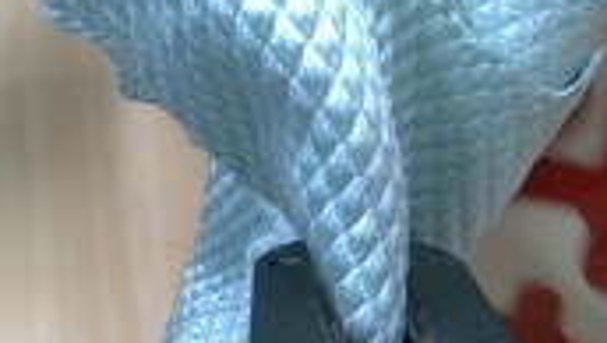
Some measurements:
between the spot at (x=562, y=22) and the spot at (x=171, y=221) which is further from camera

spot at (x=171, y=221)

Tell me the distance from the viewpoint to the spot at (x=142, y=26). Measure in inches. A rough figure will do. Number only.

4

What's the depth to the spot at (x=213, y=58) (inches)? A rough figure will do. Number only.

3

